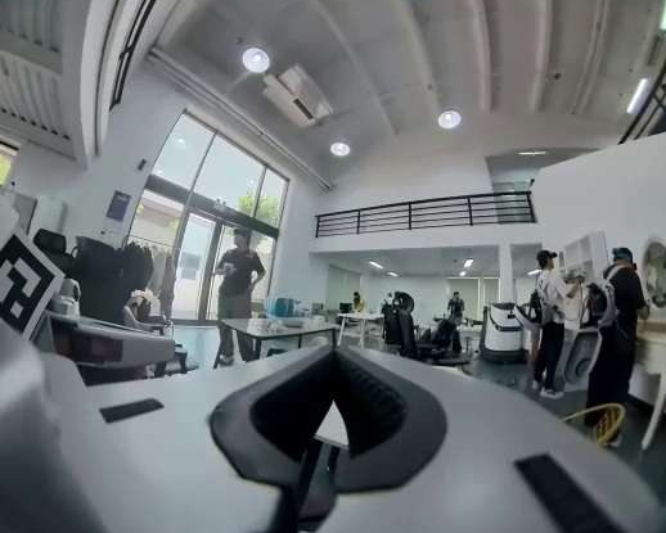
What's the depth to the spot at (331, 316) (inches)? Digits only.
260.3
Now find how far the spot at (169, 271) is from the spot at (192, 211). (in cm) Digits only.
144.0
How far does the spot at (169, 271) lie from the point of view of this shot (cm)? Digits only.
273.1
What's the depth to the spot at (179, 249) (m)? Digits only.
3.284
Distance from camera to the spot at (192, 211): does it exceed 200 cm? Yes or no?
yes
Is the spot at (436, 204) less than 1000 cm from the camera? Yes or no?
yes
